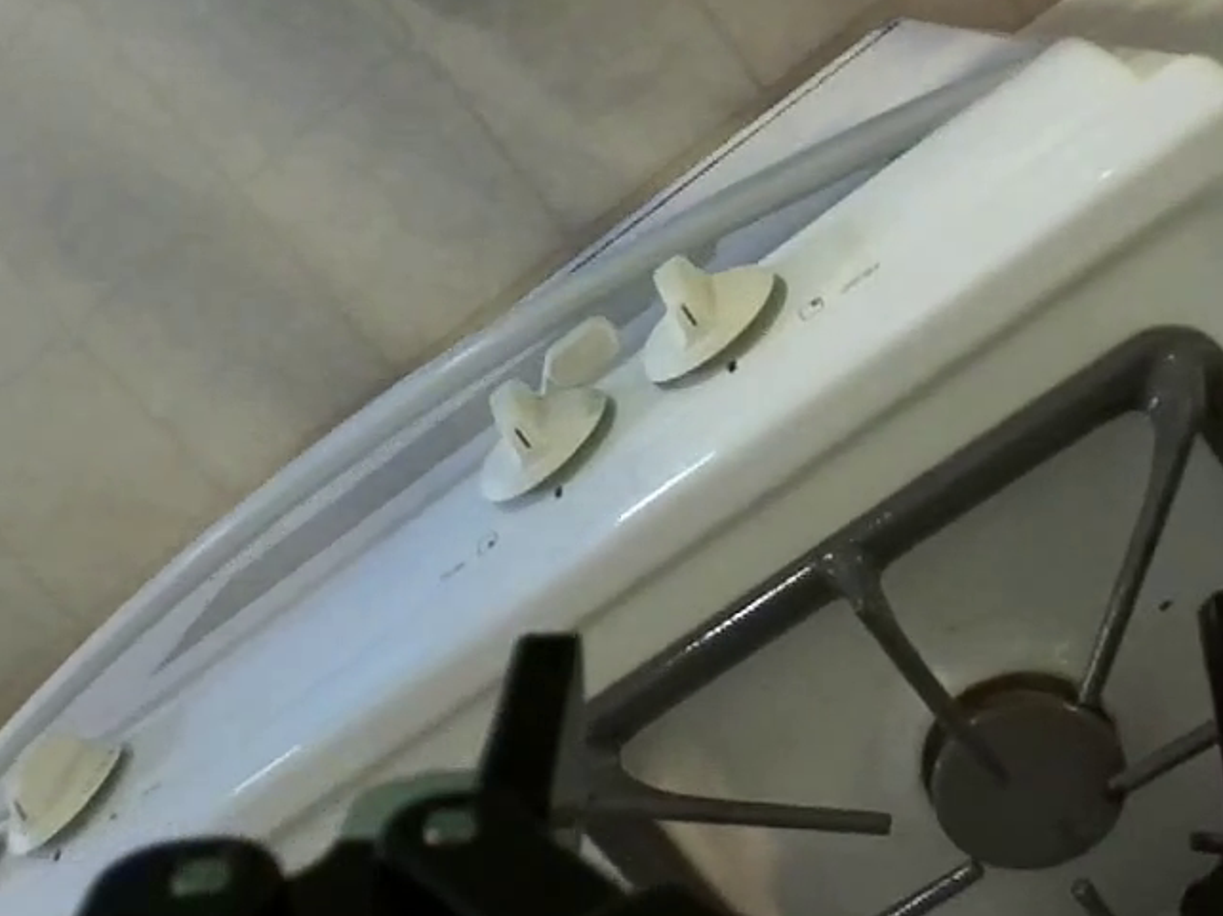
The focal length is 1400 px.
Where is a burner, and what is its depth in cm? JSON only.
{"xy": [1023, 817], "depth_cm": 49.0}
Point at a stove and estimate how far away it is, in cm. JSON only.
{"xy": [1065, 418], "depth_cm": 42.4}
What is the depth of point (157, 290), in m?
1.397
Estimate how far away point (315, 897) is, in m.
0.113
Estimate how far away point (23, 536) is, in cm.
150.1
